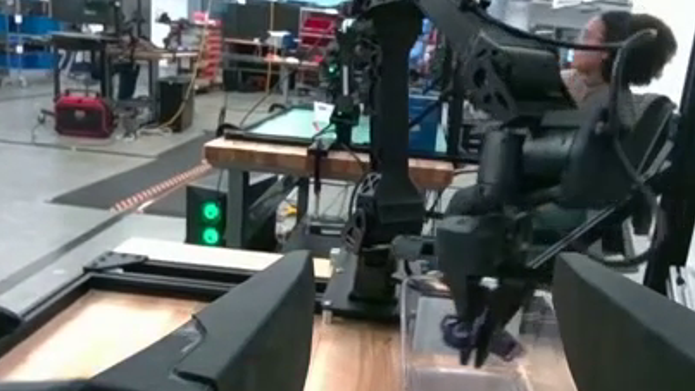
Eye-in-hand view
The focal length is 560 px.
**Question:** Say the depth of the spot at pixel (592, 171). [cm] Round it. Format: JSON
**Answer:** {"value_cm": 42}

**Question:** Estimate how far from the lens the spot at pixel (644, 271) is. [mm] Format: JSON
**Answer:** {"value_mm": 680}

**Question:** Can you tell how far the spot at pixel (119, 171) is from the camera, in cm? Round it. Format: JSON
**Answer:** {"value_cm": 435}

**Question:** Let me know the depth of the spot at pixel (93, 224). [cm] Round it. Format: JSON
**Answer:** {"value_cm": 328}

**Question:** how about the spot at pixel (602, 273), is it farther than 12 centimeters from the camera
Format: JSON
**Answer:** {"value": false}

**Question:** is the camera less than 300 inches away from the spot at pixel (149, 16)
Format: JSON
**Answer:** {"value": true}

